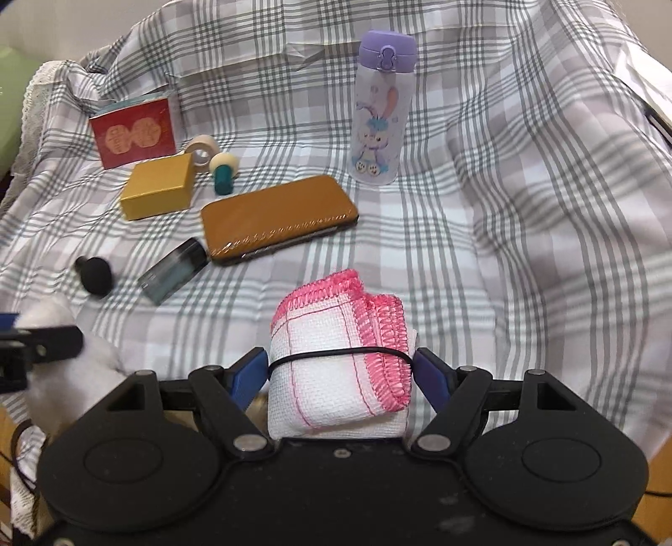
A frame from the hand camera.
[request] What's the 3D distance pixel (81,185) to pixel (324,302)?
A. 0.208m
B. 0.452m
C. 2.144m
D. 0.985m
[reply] B.
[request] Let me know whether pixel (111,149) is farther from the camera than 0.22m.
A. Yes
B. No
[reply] A.
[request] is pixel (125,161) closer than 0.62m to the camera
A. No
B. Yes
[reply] B.
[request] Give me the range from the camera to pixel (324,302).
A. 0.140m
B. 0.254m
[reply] A.
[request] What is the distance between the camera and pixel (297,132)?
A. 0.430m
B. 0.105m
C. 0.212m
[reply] A.
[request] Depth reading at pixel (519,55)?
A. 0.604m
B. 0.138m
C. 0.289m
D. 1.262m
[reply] C.
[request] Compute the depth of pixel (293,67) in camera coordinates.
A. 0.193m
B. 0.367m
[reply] B.
